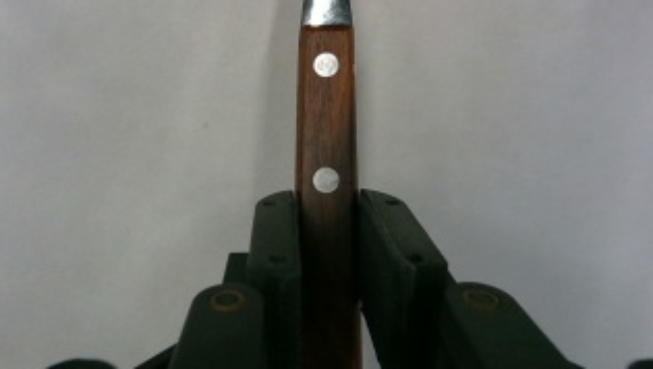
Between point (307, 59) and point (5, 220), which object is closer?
point (307, 59)

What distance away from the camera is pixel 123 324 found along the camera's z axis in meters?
0.117

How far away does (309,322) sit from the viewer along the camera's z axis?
0.282ft

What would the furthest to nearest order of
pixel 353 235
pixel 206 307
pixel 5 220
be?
pixel 5 220, pixel 353 235, pixel 206 307

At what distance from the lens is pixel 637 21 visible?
0.132m

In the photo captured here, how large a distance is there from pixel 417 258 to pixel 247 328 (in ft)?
0.095

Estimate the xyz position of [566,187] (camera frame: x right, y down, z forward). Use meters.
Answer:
(0.065, 0.001, 0.128)

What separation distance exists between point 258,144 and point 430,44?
0.055 m

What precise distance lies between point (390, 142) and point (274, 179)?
0.109ft

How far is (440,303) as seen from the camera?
0.231ft

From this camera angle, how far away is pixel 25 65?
11.9 cm

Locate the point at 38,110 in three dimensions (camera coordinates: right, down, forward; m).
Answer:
(-0.080, -0.020, 0.118)

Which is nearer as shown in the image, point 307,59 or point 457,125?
point 307,59

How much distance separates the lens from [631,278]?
0.420ft

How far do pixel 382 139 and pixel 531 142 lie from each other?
4.1 cm

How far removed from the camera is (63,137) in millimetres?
119

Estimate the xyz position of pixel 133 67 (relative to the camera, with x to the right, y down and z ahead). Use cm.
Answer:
(-5.3, -3.2, 12.1)

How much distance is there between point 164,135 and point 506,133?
0.308 ft

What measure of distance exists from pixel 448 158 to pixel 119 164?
0.090 m

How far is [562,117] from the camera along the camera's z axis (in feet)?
0.424

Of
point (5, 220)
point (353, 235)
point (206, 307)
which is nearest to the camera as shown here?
point (206, 307)

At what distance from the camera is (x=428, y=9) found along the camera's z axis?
128mm

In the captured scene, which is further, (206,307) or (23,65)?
(23,65)
